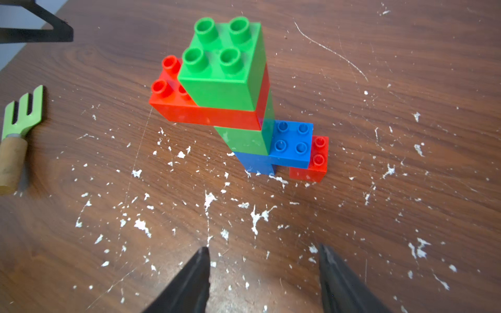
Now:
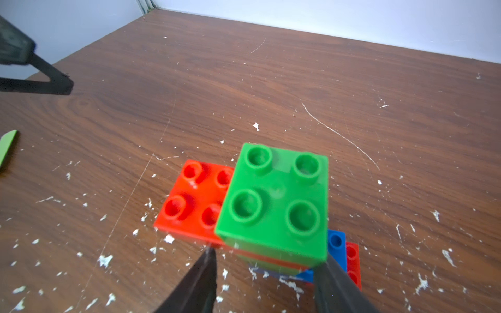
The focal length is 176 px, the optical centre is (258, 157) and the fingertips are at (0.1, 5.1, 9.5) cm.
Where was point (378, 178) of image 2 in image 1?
[365, 89]
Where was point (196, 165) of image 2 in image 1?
[173, 57]
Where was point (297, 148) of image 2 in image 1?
[287, 69]
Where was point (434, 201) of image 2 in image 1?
[418, 104]
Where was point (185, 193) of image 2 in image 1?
[167, 79]
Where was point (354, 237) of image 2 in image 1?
[334, 141]
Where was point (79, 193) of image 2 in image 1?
[106, 129]
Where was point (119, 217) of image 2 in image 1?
[140, 144]
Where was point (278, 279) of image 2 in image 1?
[268, 176]
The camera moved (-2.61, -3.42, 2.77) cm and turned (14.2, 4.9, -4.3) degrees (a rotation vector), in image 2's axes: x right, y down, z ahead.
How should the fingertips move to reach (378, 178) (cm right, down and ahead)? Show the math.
Match in image 1: (365, 89)
Lens distortion: small
Corrected for the turn = (365, 89) rotated by (-14.2, -4.9, 4.3) degrees = (343, 144)
Disparity in x = 343 - 378 = -35 px
Pixels from centre = 343 - 258 = 85 px
Depth = (focal length * move right - pixels from centre * move ahead) / disparity = (176 * (-2.61) - 85 * 2.77) / (-35) = (-459.36 - 235.45) / (-35) = -694.81 / (-35) = 19.9 cm
Right of the camera ≈ 13.5 cm
Down from the camera ≈ 2.2 cm
From the fingertips = (right, down, depth) - fingertips = (13.5, 2.2, 19.9) - (0.1, 5.1, 9.5) = (13.4, -2.9, 10.4) cm
Between the fingers? no
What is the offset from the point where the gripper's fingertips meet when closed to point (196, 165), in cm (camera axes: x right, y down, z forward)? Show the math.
Match in image 1: (173, 57)
Lens distortion: small, but non-square pixels can throw off triangulation
Estimated depth ≈ 8.0 cm
Right of the camera = (x - centre x) * depth / focal length = (196 - 258) * 8.0 / 176 = -2.8 cm
Down from the camera = (y - centre y) * depth / focal length = (165 - 157) * 8.0 / 176 = 0.4 cm
From the fingertips = (right, down, depth) - fingertips = (-2.8, 0.4, 8.0) - (0.1, 5.1, 9.5) = (-2.9, -4.7, -1.5) cm
Between the fingers? no
